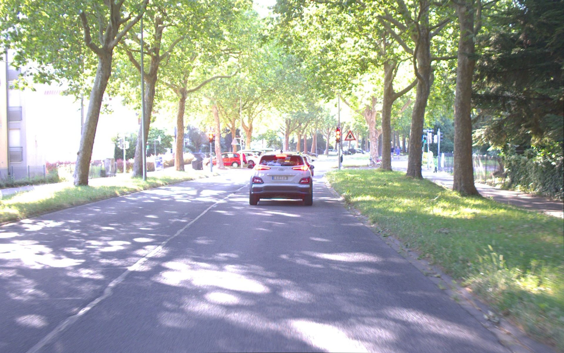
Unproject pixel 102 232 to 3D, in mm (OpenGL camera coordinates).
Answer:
(-3233, -1086, -18372)

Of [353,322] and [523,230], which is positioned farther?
[523,230]

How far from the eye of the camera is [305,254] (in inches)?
571

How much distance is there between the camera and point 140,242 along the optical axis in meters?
16.6

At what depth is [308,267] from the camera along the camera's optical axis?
13.0 m

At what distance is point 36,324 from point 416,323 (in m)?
3.32

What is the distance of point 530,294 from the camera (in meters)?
9.42

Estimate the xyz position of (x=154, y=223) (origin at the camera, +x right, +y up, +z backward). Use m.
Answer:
(-2.58, -1.02, -20.63)

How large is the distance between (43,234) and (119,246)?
8.91ft

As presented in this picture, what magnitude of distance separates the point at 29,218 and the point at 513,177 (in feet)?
107

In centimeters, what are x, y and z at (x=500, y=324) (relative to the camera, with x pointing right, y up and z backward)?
(193, -131, -881)

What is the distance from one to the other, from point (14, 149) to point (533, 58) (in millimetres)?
44323

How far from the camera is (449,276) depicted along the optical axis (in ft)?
39.5

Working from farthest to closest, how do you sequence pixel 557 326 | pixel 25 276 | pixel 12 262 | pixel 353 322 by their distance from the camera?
pixel 12 262 → pixel 25 276 → pixel 353 322 → pixel 557 326

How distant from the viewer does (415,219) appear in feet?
63.5

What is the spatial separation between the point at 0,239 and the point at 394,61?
134 feet

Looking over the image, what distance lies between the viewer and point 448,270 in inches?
495

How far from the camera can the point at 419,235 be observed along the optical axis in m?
16.6

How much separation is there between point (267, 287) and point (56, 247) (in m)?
5.46

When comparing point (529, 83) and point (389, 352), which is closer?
point (389, 352)

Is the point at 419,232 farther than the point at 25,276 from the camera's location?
Yes

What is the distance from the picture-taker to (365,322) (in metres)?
9.00

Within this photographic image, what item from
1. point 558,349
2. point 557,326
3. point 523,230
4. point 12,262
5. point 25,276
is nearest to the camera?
point 558,349
